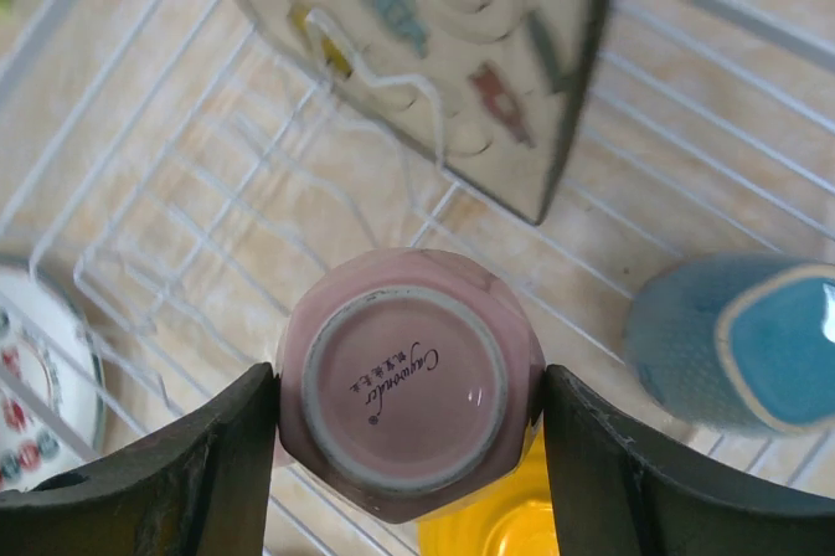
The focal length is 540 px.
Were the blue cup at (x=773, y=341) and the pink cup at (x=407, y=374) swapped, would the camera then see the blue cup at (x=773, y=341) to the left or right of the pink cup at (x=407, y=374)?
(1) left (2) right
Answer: 1
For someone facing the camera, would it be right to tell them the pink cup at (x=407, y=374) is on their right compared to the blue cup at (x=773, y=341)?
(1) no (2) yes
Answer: 2
